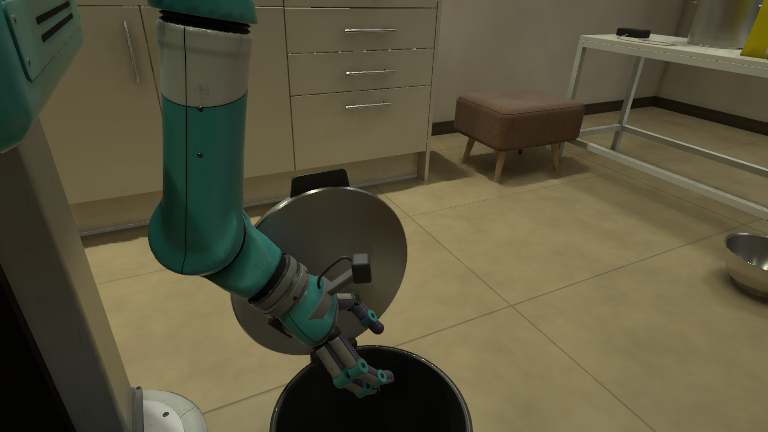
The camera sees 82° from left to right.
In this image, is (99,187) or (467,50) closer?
(99,187)

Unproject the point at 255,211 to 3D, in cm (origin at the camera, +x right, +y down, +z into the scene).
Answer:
(-50.8, -1.8, 175.5)

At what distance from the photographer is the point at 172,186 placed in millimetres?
354

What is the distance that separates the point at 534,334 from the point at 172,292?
1029 mm

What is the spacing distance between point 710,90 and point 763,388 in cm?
283.2

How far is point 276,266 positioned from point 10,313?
29.5 centimetres

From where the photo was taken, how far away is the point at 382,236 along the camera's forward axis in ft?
2.004

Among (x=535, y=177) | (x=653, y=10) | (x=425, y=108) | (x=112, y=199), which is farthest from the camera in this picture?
(x=653, y=10)

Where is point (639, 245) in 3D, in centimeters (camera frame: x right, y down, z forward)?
(92.7, 10.7, 161.2)

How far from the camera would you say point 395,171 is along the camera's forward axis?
6.701 feet

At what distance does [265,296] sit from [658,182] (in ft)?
7.415

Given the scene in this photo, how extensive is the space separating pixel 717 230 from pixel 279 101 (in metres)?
1.744

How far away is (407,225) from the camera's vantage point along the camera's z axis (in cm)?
169.2

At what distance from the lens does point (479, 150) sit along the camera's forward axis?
8.102 feet

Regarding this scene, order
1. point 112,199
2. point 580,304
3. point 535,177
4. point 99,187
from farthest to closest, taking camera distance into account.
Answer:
1. point 535,177
2. point 112,199
3. point 99,187
4. point 580,304

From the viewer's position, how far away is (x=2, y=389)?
1.599ft

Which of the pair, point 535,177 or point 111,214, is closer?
point 111,214

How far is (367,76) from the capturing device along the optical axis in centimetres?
170.9

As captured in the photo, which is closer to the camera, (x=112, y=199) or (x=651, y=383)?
(x=651, y=383)

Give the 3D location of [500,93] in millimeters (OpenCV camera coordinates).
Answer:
(562, -591, 2143)

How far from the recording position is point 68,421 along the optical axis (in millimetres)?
539

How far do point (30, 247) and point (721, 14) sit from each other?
2.254 m

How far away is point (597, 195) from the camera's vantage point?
1986 millimetres
